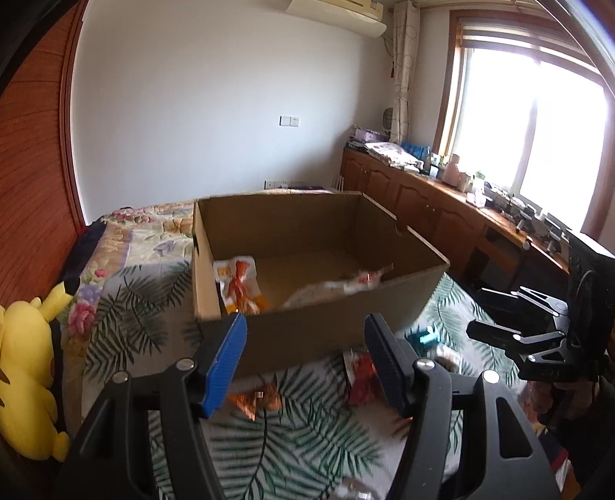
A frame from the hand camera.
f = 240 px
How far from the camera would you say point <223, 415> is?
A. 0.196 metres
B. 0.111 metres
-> A.
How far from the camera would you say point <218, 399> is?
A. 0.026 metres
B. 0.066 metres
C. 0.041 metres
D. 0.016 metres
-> B.
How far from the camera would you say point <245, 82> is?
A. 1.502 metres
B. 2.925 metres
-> A.
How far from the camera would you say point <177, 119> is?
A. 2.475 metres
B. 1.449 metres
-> B.
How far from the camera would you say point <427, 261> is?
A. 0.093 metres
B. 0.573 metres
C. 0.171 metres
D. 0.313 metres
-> D.
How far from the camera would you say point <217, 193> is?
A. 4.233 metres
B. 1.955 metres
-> B.
